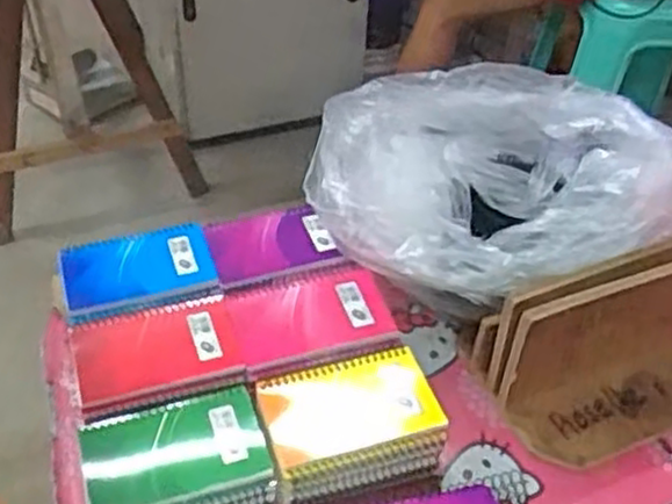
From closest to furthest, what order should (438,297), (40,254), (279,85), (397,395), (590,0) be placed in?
(397,395), (438,297), (590,0), (40,254), (279,85)

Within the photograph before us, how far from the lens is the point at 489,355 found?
706 mm

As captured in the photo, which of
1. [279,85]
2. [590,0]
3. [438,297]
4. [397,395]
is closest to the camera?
[397,395]

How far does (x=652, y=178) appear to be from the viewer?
65.8 centimetres

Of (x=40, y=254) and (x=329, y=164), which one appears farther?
(x=40, y=254)

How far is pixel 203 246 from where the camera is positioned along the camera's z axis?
0.766 m

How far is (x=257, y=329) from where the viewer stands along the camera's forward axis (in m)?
0.703

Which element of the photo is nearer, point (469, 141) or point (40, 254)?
point (469, 141)

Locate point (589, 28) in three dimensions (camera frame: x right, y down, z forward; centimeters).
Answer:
(46.5, -41.1, 153.8)

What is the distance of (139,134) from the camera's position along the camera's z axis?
176.0cm

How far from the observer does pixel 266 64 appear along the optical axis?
1.972m

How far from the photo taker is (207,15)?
1877 millimetres

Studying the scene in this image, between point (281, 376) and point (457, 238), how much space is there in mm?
181

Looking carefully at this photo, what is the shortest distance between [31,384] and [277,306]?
117.4 cm

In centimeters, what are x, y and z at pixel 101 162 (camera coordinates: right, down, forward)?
(-56.2, -21.6, 196.6)

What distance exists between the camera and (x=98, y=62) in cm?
222.0

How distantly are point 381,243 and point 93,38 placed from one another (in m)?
1.758

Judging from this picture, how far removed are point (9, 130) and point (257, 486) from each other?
3.967ft

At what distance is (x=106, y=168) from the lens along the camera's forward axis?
6.439 ft

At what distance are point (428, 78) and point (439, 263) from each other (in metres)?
0.162

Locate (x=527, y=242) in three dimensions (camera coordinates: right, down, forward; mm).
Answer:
(153, -8, 667)

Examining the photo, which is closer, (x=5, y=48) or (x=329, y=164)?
(x=329, y=164)

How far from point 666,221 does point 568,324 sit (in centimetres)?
12.8
